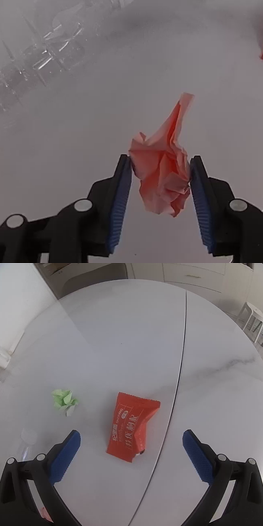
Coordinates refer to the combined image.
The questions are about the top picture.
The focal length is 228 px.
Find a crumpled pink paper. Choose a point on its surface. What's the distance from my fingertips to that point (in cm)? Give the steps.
Where the fingertips would meet: pixel (159, 168), depth ≈ 13.1 cm
Crumpled pink paper: pixel (161, 164), depth ≈ 10.2 cm
Forward = object depth − fingertip depth = 10.2 − 13.1 = -2.9 cm
Right of the fingertips ≈ 0.1 cm
Down from the fingertips ≈ -0.9 cm
Total distance = √(forward² + right² + down²) = √((-2.9)² + 0.1² + (-0.9)²) = 3.0 cm
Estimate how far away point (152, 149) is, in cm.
10.7
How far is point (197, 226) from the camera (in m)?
0.15
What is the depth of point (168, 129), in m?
0.11
